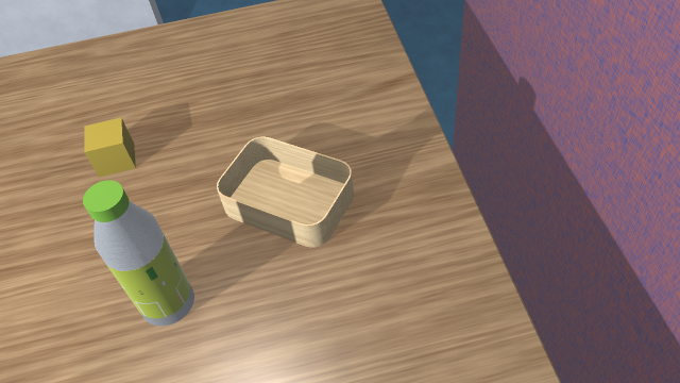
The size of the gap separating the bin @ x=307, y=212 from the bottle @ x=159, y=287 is 0.08 m.
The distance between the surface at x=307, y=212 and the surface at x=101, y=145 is 0.24 m.
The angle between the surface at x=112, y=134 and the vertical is 90 degrees.
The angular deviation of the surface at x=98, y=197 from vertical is 90 degrees.
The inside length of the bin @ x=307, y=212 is 0.12 m.
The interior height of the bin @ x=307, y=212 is 0.03 m.
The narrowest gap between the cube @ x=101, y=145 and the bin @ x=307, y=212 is 0.12 m.
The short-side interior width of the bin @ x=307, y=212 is 0.08 m.
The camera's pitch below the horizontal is 51 degrees.
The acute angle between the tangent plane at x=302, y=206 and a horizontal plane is 0 degrees.
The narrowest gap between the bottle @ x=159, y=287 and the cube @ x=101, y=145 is 0.16 m.
